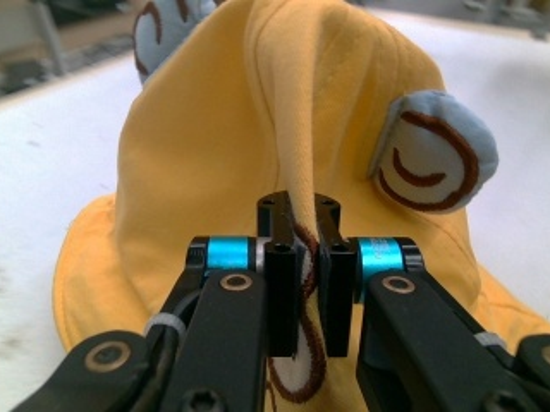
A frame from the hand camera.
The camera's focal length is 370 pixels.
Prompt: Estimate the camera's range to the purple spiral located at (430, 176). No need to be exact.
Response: I don't see any purple spiral in this image.

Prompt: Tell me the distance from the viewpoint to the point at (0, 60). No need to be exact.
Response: approx. 218cm

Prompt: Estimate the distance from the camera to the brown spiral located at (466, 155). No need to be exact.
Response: approx. 15cm

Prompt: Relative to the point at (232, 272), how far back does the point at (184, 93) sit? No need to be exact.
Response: approx. 8cm

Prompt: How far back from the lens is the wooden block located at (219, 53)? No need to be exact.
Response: I can't answer that: there isn't a wooden block in the photo.

